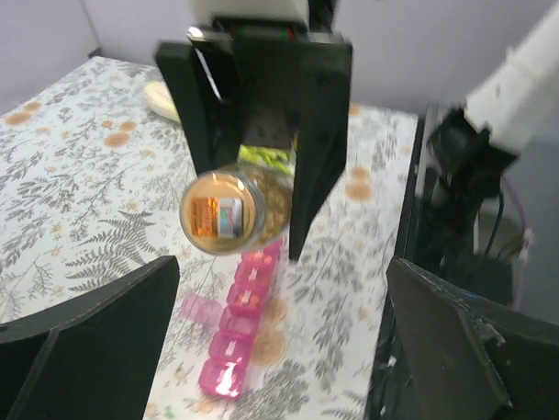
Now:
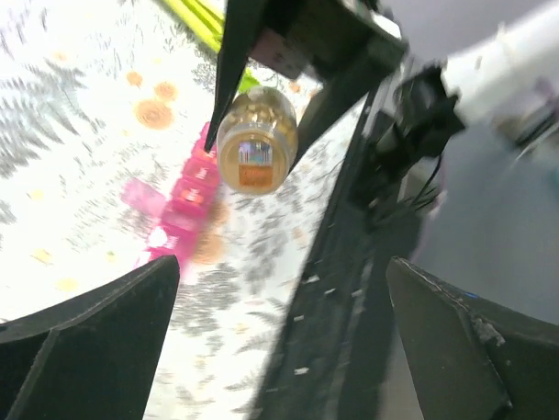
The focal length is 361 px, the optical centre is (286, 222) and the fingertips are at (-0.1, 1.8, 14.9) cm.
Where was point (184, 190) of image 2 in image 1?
[239, 294]
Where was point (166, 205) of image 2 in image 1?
[223, 312]
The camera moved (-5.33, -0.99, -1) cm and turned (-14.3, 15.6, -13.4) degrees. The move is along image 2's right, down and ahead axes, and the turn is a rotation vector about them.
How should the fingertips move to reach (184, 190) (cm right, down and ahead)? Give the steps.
In image 1: (239, 294)
Lens distortion: small
Corrected for the turn = (239, 294) rotated by (14.3, -15.6, 13.4) degrees = (128, 180)
Parallax in x = 128 - 184 = -56 px
Pixels from centre = 128 - 286 = -158 px
Depth = (focal length · move right - pixels from centre · move ahead) / parallax = (361 · (-5.33) - (-158) · (-1)) / (-56) = (-1924.13 - 158) / (-56) = -2082.13 / (-56) = 37.2 cm
Right of the camera = (x - centre x) · depth / focal length = (184 - 286) · 37.2 / 361 = -10.5 cm
Down from the camera = (y - centre y) · depth / focal length = (190 - 222) · 37.2 / 361 = -3.3 cm
From the fingertips = (right, down, depth) - fingertips = (-10.5, -3.3, 37.2) - (-0.1, 1.8, 14.9) = (-10.4, -5.1, 22.3) cm
Would the fingertips close on that exact spot? no
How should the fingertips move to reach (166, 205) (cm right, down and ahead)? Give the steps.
In image 1: (223, 312)
Lens distortion: small
Corrected for the turn = (223, 312) rotated by (14.3, -15.6, 13.4) degrees = (107, 194)
Parallax in x = 107 - 166 = -59 px
Pixels from centre = 107 - 286 = -179 px
Depth = (focal length · move right - pixels from centre · move ahead) / parallax = (361 · (-5.33) - (-179) · (-1)) / (-59) = (-1924.13 - 179) / (-59) = -2103.13 / (-59) = 35.6 cm
Right of the camera = (x - centre x) · depth / focal length = (166 - 286) · 35.6 / 361 = -11.8 cm
Down from the camera = (y - centre y) · depth / focal length = (205 - 222) · 35.6 / 361 = -1.7 cm
From the fingertips = (right, down, depth) - fingertips = (-11.8, -1.7, 35.6) - (-0.1, 1.8, 14.9) = (-11.7, -3.5, 20.7) cm
Would the fingertips close on that exact spot? no
